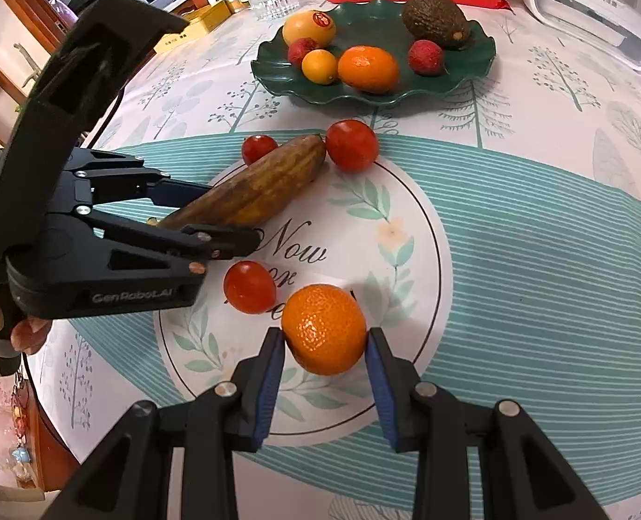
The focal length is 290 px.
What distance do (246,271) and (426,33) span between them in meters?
0.259

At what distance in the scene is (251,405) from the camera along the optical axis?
0.072 meters

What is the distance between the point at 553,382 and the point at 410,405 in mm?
107

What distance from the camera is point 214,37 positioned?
38.0 cm

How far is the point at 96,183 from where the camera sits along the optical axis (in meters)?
0.119

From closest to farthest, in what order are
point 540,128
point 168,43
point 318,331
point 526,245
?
point 318,331 → point 526,245 → point 540,128 → point 168,43

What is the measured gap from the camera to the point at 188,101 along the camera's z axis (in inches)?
11.38

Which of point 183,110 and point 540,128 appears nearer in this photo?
point 540,128

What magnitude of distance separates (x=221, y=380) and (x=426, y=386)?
4.94 inches

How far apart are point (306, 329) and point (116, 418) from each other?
202mm

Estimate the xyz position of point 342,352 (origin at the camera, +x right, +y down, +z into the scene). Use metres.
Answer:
(0.009, 0.036, 0.108)

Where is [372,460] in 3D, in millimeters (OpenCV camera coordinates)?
(26, 104, 118)

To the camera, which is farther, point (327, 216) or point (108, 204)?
point (108, 204)

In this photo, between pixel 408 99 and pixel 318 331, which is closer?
pixel 318 331

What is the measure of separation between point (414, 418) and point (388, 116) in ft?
0.656

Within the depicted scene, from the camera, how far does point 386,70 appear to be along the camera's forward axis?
0.168m

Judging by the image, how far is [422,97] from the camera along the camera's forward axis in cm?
19.3

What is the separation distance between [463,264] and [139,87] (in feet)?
1.985

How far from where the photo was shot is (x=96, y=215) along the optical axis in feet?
0.304

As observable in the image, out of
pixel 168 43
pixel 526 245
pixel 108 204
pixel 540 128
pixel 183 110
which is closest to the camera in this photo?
pixel 526 245

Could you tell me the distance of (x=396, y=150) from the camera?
0.180 m

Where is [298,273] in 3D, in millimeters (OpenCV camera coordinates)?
(-13, 8, 166)

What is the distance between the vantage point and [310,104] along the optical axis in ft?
0.722
